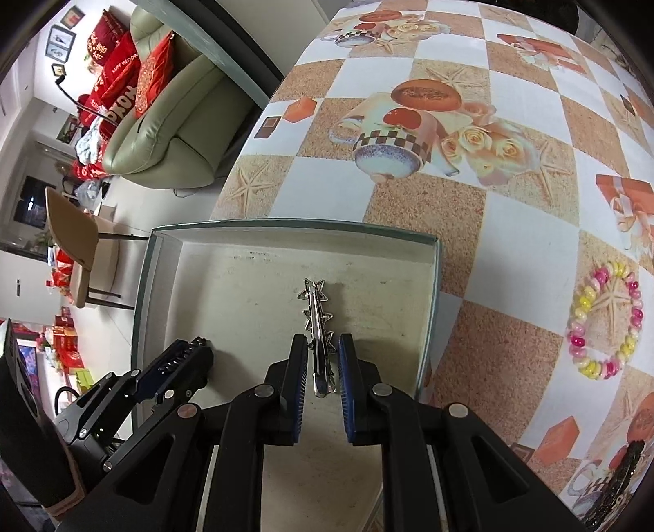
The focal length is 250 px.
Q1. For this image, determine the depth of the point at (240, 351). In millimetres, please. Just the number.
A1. 156

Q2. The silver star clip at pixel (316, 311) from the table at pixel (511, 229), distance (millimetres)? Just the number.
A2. 117

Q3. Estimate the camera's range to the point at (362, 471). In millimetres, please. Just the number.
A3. 112

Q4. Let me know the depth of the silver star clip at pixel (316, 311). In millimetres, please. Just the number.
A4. 135

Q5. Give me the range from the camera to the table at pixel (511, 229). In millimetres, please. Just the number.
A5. 105

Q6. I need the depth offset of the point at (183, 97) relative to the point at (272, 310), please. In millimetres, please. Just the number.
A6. 376

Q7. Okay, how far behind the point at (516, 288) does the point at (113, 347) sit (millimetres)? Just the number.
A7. 1290

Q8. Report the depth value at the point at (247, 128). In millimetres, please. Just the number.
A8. 1045

